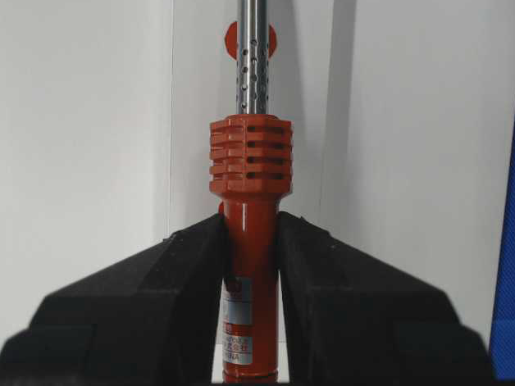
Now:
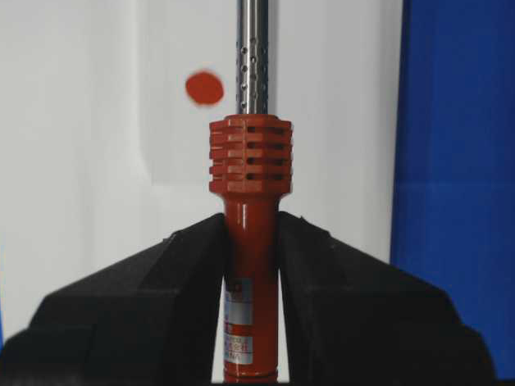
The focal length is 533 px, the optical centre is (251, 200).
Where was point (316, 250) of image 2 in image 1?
on the gripper
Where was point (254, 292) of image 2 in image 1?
moved
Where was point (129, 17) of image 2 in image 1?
[143, 87]
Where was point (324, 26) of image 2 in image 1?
[409, 99]
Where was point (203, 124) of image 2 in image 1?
hidden
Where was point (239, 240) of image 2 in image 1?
moved
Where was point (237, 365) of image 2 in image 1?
moved
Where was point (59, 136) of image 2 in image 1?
[47, 242]
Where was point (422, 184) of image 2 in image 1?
out of view
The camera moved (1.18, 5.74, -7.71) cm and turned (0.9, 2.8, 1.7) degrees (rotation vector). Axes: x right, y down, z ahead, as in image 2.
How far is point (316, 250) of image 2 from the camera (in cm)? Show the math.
In image 1: it moves with the camera, so can't triangulate
Estimated depth ≈ 11.0 cm
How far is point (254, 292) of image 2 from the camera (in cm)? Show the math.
In image 1: it moved, so can't triangulate
Estimated depth ≈ 15.1 cm
